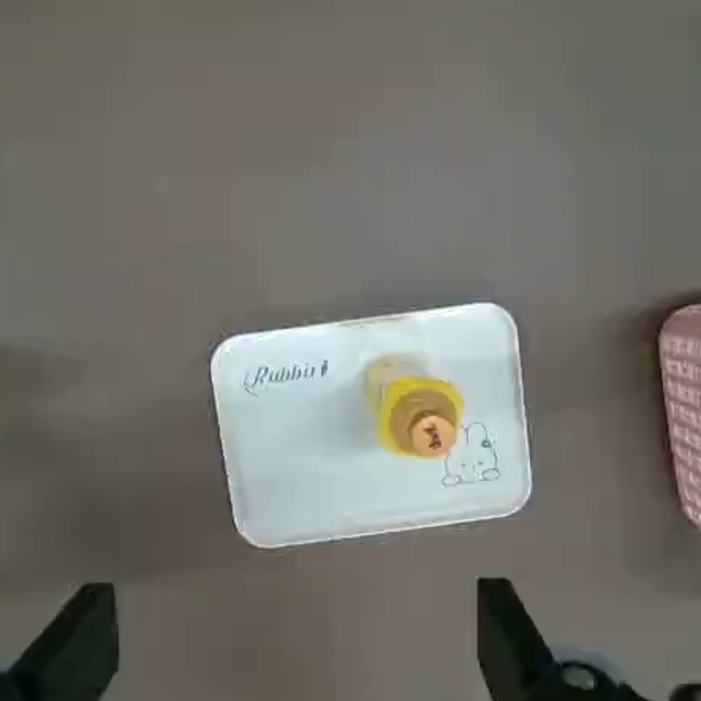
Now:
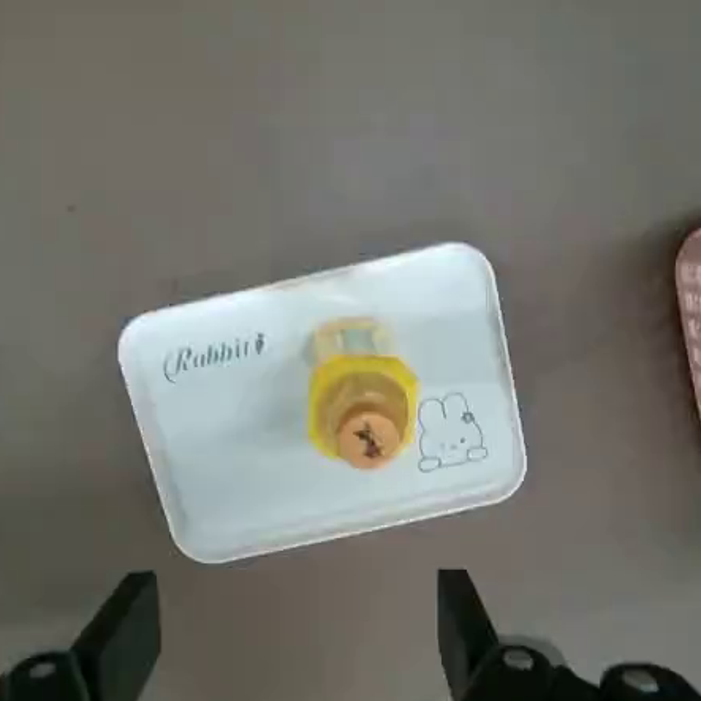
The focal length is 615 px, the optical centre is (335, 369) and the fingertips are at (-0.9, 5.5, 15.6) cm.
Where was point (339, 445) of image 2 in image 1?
[410, 439]
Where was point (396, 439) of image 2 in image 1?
[452, 437]
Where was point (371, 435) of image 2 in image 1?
[436, 432]
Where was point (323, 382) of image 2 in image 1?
[395, 393]
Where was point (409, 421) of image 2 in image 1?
[456, 432]
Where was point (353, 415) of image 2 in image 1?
[421, 417]
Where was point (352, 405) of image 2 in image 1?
[420, 411]
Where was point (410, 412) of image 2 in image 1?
[457, 426]
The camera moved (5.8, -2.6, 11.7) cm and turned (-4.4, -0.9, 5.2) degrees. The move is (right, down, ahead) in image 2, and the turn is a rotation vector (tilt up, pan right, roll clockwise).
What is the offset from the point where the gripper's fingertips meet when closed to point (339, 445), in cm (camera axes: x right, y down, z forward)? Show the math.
In image 1: (410, 439)
Lens distortion: small
Corrected for the turn = (410, 439) rotated by (4.4, 0.9, -5.2) degrees = (423, 384)
Parallax in x = 423 − 339 = 84 px
Pixels from centre = 423 − 335 = 88 px
Depth = (focal length × move right − pixels from centre × move ahead) ÷ parallax = (615 × 5.8 − 88 × 11.7) ÷ 84 = (3567 − 1029.6) ÷ 84 = 2537.4 ÷ 84 = 30.2 cm
Right of the camera = (x − centre x) × depth ÷ focal length = (339 − 335) × 30.2 ÷ 615 = 0.2 cm
Down from the camera = (y − centre y) × depth ÷ focal length = (445 − 369) × 30.2 ÷ 615 = 3.7 cm
Offset = (right, down, depth) − fingertips = (0.2, 3.7, 30.2) − (-0.9, 5.5, 15.6) = (1.1, -1.8, 14.6) cm
Between the fingers? no
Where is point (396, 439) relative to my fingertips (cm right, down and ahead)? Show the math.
In image 1: (452, 437)
Lens distortion: small
Corrected for the turn = (452, 437) rotated by (4.4, 0.9, -5.2) degrees = (465, 378)
Parallax in x = 465 − 396 = 69 px
Pixels from centre = 465 − 335 = 130 px
Depth = (focal length × move right − pixels from centre × move ahead) ÷ parallax = (615 × 5.8 − 130 × 11.7) ÷ 69 = (3567 − 1521) ÷ 69 = 2046 ÷ 69 = 29.7 cm
Right of the camera = (x − centre x) × depth ÷ focal length = (396 − 335) × 29.7 ÷ 615 = 2.9 cm
Down from the camera = (y − centre y) × depth ÷ focal length = (439 − 369) × 29.7 ÷ 615 = 3.4 cm
Offset = (right, down, depth) − fingertips = (2.9, 3.4, 29.7) − (-0.9, 5.5, 15.6) = (3.8, -2.1, 14.1) cm
Between the fingers? no
